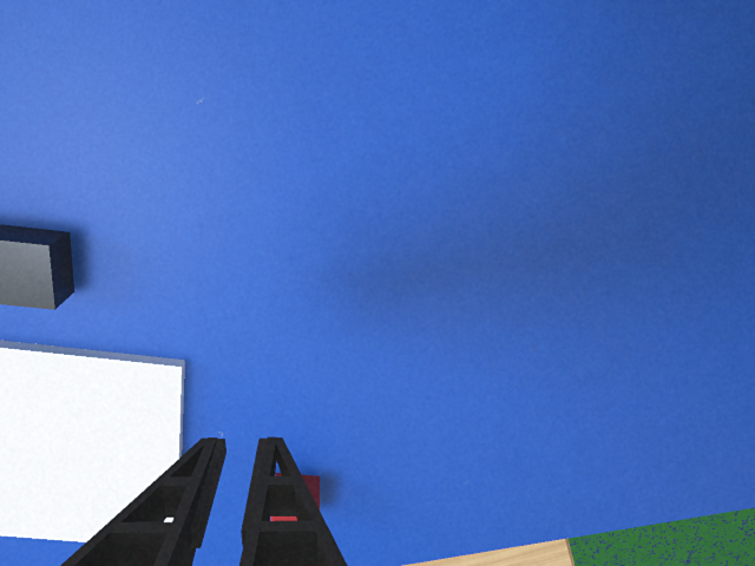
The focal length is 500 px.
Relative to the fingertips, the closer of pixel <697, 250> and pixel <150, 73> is pixel <150, 73>.
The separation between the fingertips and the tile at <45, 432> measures 13 cm.
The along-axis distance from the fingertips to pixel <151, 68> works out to 7 cm.
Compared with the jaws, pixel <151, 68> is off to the left.
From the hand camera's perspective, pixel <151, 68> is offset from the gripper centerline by 10 cm up.
